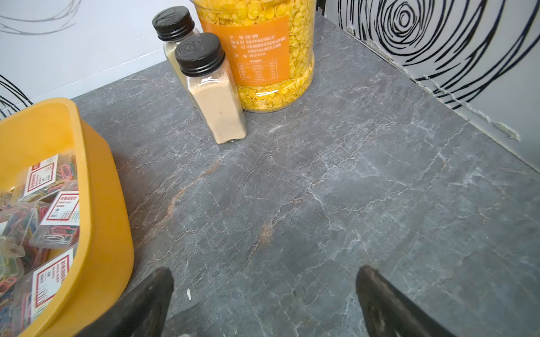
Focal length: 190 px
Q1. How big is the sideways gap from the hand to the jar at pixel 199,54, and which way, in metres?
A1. left 0.056 metres

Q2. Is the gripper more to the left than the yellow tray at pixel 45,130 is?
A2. no

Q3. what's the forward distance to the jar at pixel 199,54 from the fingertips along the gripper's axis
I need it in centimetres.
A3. 12.0 centimetres

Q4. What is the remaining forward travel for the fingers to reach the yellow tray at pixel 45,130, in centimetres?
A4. 16.4 centimetres

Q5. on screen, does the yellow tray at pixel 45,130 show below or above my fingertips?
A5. above

